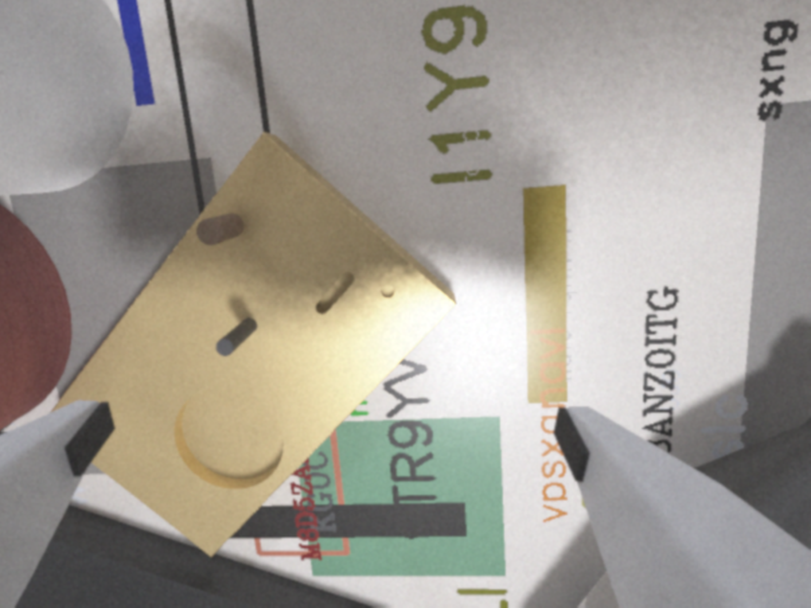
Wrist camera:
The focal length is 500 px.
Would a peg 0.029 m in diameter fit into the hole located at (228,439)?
yes
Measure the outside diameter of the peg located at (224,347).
0.006 m
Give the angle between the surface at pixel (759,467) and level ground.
85°
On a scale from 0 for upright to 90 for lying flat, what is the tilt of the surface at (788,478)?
25°
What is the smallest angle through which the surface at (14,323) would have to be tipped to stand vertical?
0°
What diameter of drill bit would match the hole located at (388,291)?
0.005 m
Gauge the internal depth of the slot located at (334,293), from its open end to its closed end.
0.008 m
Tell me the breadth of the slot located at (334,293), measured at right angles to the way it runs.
0.005 m
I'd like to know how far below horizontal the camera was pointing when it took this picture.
75°
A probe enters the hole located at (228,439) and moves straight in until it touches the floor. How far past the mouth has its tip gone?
0.007 m
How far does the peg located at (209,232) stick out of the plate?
0.020 m
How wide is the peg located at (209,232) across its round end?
0.009 m
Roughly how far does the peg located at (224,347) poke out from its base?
0.025 m
